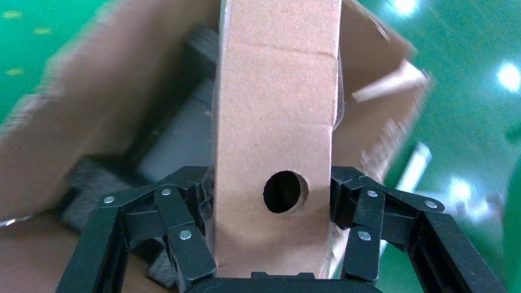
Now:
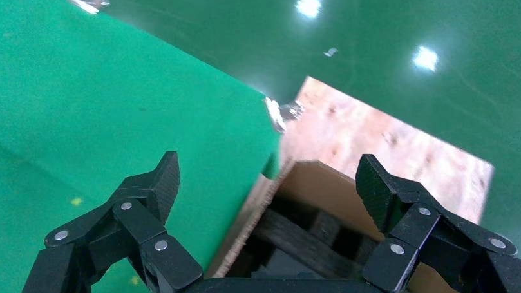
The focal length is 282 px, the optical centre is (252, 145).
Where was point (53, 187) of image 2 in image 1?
out of view
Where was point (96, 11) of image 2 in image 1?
out of view
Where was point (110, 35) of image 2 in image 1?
out of view
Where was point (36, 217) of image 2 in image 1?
out of view
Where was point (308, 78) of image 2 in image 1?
out of view
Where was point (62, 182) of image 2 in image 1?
out of view
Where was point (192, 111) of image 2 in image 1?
out of view
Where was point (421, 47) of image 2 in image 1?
out of view
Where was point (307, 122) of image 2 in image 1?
out of view
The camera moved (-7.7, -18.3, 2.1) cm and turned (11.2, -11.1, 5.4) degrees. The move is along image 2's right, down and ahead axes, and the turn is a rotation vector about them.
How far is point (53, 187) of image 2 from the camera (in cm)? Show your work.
Same point in image 1: out of view, so can't triangulate
Estimated depth ≈ 46.8 cm
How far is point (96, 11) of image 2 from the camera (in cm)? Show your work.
Same point in image 1: out of view, so can't triangulate
Estimated depth ≈ 55.0 cm
